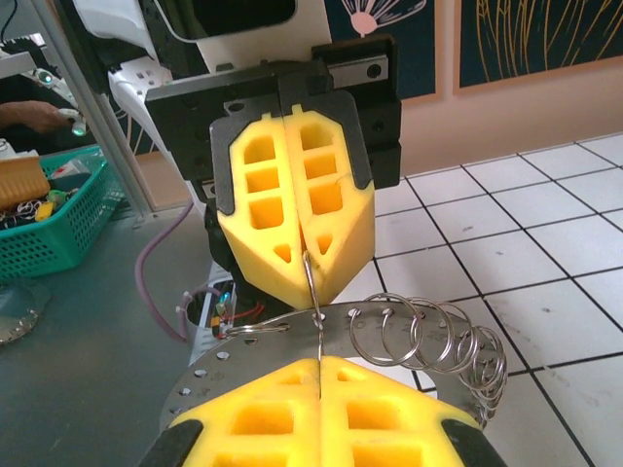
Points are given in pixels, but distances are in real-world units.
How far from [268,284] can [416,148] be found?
659 mm

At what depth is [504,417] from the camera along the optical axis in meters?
0.314

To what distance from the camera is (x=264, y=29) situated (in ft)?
0.479

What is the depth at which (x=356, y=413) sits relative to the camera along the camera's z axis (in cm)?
7.1

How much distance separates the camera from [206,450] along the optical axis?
0.185ft

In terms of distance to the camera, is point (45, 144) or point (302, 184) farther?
point (45, 144)

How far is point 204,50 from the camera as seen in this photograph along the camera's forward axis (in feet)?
0.496

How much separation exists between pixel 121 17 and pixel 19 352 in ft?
1.425

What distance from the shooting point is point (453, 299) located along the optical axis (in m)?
0.429

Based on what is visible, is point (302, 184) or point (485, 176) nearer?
point (302, 184)

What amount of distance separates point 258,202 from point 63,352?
1.594 feet

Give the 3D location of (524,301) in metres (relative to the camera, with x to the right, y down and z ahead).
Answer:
(0.228, 0.068, 0.408)

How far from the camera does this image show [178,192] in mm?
752

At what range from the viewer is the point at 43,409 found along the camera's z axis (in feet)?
1.349

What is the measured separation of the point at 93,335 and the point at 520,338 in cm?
50.0

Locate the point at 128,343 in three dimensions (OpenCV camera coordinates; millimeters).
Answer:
(-225, 131, 468)

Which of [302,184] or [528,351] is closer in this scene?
[302,184]

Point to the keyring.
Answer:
(429,336)
